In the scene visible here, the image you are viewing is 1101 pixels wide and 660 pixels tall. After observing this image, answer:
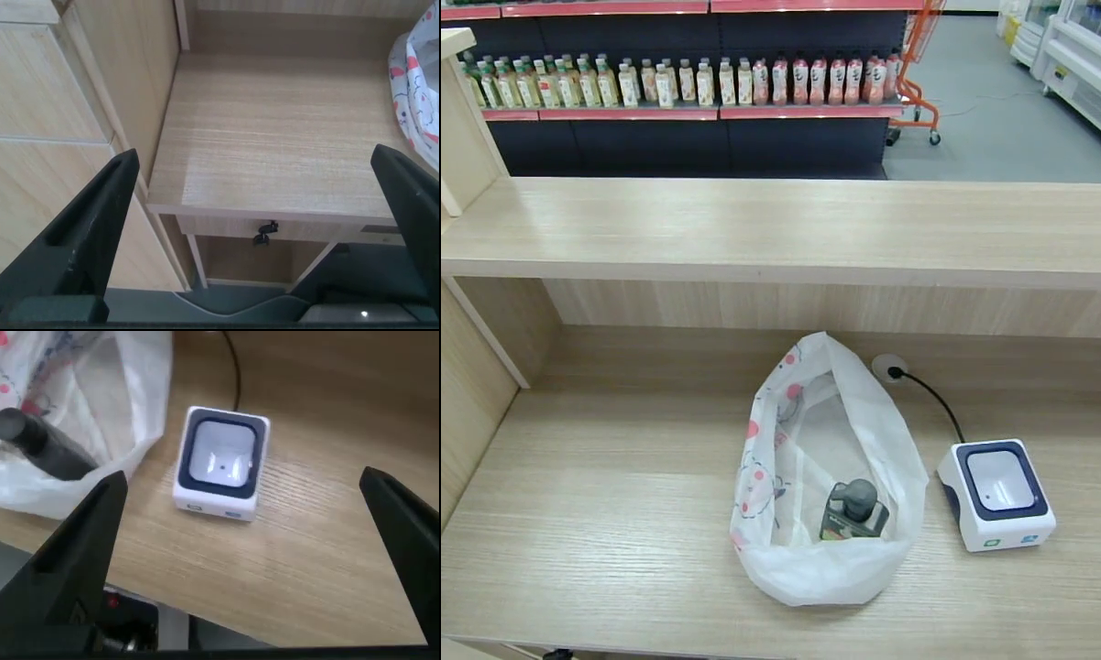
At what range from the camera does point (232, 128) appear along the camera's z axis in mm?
460

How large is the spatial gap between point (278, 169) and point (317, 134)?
0.300ft

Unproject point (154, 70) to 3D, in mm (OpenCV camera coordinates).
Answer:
(-90, -129, 418)

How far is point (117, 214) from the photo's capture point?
106 millimetres

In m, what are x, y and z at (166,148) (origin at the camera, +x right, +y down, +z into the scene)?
(-0.077, -0.023, 0.438)

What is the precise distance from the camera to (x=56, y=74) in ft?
0.767

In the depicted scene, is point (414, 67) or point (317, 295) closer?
point (414, 67)

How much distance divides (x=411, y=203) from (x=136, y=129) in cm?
30.6

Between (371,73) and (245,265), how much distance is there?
0.632 meters

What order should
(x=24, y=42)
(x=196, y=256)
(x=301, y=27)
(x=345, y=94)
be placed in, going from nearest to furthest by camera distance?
1. (x=24, y=42)
2. (x=345, y=94)
3. (x=301, y=27)
4. (x=196, y=256)

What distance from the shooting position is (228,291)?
97.8 cm

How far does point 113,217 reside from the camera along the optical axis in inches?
4.06

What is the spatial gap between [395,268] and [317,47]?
0.838 metres

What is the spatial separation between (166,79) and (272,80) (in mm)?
183

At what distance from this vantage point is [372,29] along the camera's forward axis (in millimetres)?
621

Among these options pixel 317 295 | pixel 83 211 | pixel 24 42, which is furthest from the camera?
pixel 317 295

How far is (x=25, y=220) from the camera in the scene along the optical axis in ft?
1.640

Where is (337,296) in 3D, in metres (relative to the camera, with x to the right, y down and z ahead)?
(0.385, 0.433, 0.966)

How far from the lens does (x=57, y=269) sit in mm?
73

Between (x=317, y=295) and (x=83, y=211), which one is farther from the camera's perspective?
(x=317, y=295)

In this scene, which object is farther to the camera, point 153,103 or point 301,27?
point 301,27

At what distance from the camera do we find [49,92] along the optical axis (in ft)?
0.824

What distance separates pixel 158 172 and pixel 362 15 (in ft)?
1.834
